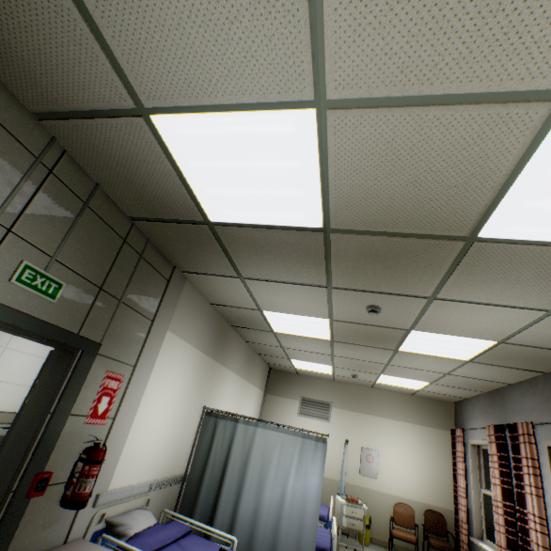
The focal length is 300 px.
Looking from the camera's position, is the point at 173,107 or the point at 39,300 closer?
the point at 173,107

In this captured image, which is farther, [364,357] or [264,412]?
[264,412]

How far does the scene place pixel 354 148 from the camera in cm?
165

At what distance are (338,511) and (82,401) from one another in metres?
5.48

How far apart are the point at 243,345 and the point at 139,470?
10.1 feet

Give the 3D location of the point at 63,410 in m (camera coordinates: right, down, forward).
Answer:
(-1.61, 1.03, 2.27)

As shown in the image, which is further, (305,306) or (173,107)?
(305,306)

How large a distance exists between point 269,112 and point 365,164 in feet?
1.97

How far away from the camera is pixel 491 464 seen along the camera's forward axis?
16.6 ft

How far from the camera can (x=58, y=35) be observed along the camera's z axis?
1.44m

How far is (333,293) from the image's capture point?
10.9 ft

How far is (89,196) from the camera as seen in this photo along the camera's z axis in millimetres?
2354

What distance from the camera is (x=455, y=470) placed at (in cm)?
645

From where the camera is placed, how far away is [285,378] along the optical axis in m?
8.54

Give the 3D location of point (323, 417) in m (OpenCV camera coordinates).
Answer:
(1.29, 3.76, 7.88)

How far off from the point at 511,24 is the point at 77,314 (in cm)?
294

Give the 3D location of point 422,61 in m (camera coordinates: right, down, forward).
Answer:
(0.59, -0.86, 1.23)

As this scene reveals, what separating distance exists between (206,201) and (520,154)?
1928 millimetres

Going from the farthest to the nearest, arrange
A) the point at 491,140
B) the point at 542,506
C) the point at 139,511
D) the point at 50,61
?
the point at 542,506 > the point at 139,511 > the point at 50,61 > the point at 491,140

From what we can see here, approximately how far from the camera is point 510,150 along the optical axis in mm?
1478

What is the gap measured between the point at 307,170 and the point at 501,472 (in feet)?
19.1

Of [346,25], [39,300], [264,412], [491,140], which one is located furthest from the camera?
[264,412]

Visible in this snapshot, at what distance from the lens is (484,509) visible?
5.67 m
